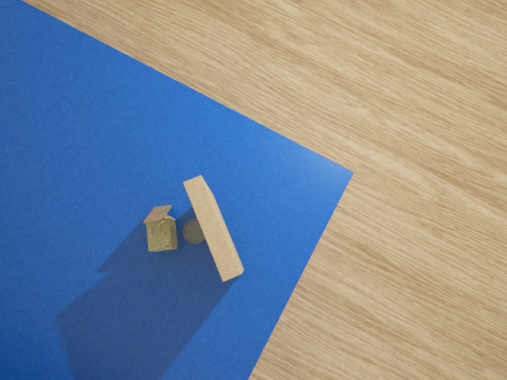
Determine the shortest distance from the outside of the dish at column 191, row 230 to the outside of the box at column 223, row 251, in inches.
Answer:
0.3 inches
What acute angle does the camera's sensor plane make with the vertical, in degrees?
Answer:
81°
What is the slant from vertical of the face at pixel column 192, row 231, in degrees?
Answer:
90°
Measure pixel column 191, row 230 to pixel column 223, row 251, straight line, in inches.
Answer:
11.0 inches
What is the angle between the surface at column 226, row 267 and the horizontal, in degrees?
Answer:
0°
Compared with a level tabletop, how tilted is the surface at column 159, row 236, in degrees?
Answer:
0°
